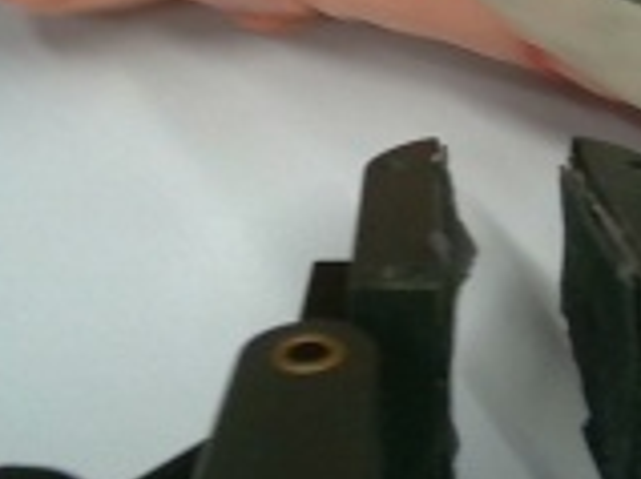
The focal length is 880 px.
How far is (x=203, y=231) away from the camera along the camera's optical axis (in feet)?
0.461

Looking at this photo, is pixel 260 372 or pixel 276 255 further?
pixel 276 255

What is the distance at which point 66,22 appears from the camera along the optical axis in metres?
0.167

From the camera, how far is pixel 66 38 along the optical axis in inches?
6.49

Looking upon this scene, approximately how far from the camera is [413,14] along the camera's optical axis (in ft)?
0.423

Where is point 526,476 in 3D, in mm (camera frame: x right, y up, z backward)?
(28, -32, -117)

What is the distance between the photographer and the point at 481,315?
116mm

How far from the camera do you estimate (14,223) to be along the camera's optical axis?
0.486 feet

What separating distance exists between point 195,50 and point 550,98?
0.064 m

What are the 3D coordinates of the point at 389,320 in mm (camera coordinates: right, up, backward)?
(6, -7, -76)

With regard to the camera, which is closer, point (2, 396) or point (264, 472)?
point (264, 472)

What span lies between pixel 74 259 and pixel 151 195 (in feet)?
0.050

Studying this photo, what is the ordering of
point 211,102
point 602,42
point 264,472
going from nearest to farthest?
point 264,472, point 602,42, point 211,102

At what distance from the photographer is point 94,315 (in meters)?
0.138

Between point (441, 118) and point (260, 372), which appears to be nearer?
point (260, 372)

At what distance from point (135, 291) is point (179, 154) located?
0.025 metres

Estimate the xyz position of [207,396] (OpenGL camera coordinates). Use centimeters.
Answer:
(-1.5, -2.1, -12.3)

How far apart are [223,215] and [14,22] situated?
0.216ft

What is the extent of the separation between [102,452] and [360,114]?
62 mm

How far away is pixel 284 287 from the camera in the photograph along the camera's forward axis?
12.0cm

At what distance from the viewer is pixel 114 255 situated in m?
0.143

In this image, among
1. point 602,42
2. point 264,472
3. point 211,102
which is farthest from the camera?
point 211,102

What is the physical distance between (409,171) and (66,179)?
0.249 feet
